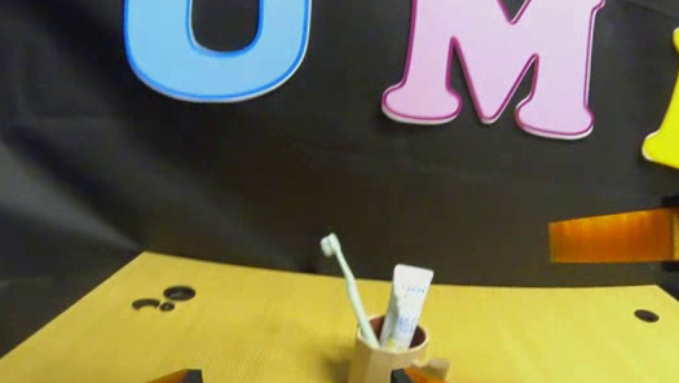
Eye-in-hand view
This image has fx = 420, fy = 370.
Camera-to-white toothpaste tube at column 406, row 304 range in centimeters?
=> around 36.5 cm
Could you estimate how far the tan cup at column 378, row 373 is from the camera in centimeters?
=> around 38.3 cm
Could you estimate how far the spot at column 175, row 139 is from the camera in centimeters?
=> around 60.0 cm
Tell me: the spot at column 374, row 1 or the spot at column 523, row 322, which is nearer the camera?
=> the spot at column 374, row 1
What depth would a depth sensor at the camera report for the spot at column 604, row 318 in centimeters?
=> around 62.6 cm
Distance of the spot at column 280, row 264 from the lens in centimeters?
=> around 72.6 cm
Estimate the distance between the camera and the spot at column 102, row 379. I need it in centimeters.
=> around 38.3 cm
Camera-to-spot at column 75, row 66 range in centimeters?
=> around 53.1 cm
